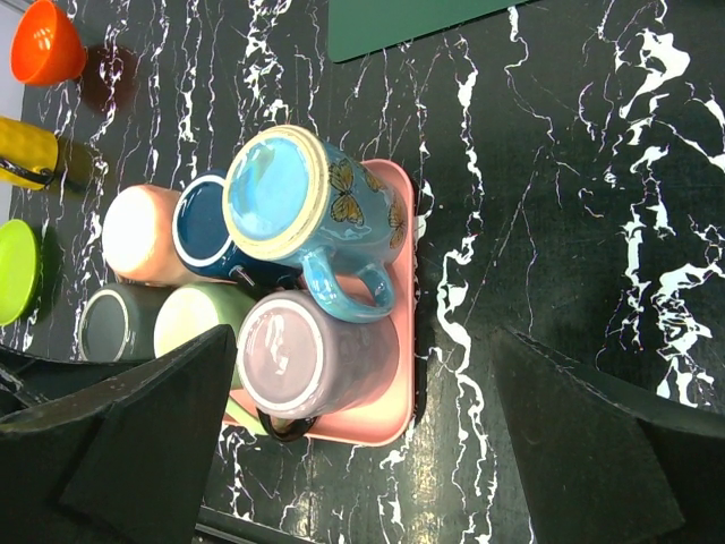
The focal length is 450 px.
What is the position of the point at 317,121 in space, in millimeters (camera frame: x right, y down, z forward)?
(-45, -141, 403)

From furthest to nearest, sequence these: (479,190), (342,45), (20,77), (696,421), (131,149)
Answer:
(20,77) > (131,149) > (342,45) > (479,190) > (696,421)

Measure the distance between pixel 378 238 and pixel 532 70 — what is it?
16.4 centimetres

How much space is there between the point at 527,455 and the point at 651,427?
0.185 ft

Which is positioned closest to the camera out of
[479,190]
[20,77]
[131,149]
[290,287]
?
[479,190]

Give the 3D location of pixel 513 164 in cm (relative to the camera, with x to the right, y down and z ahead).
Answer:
(10.4, -7.9, 31.2)

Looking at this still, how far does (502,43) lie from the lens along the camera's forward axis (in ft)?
1.07

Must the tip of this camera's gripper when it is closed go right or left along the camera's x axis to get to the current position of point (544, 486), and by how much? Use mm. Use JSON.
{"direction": "right", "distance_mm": 44}

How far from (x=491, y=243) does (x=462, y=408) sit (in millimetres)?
118

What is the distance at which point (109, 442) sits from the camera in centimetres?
7.8

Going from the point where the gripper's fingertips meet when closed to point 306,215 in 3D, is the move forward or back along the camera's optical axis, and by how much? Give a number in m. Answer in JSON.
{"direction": "forward", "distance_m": 0.101}

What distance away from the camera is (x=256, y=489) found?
389 millimetres

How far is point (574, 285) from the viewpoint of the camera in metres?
0.28

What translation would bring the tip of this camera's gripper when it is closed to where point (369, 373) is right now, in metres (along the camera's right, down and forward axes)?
(0.004, 0.047, 0.155)

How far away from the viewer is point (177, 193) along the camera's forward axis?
37.7 centimetres

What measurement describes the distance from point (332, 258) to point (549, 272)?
0.473 ft

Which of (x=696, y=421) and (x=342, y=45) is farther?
(x=342, y=45)

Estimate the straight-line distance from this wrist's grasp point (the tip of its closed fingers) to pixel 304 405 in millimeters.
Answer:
138

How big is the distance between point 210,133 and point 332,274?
0.976 ft

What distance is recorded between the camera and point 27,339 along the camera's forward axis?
0.61 metres

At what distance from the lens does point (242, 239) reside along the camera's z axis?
0.889 feet

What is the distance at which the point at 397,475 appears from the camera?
1.077 feet

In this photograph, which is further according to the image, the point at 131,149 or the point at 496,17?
the point at 131,149

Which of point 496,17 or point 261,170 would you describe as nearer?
point 261,170

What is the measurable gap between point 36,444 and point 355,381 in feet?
0.78

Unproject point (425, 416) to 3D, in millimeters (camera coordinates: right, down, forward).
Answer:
(42, 102, 323)

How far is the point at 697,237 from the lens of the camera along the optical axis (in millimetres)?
256
